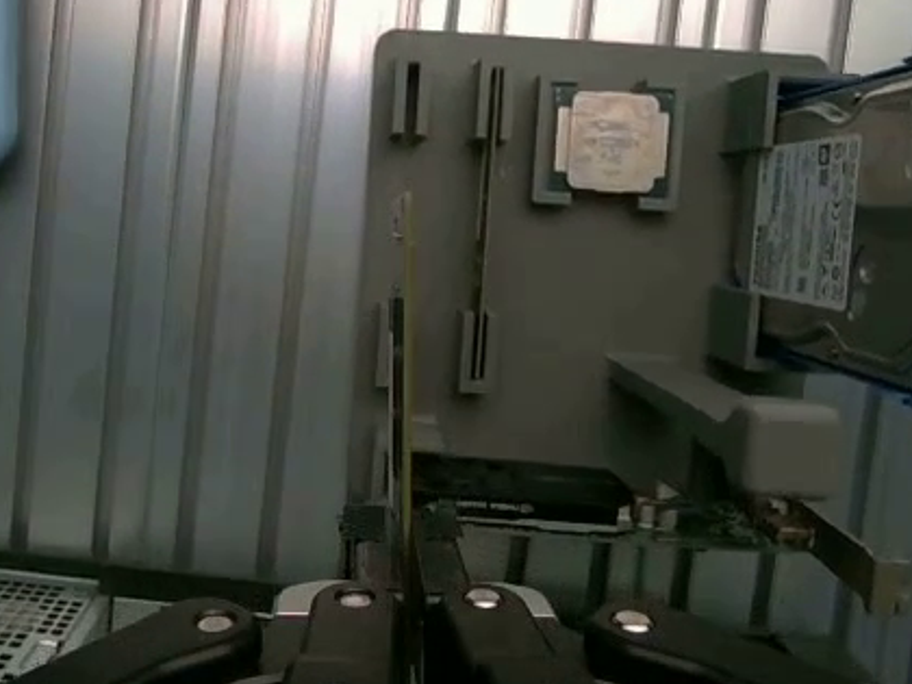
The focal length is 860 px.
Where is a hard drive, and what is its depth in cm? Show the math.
Position in the image: (884, 270)
Edges: (876, 380), (908, 71)
Size in the image = √((908 - 876)² + (380 - 71)²) = 311 px
True size ≈ 10.1 cm
Depth = focal length · true size / size in the image = 860 · 10.1 / 311 = 27.9 cm
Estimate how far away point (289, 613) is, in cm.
10.8
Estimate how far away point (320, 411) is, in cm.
39.9
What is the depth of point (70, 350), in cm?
39.9
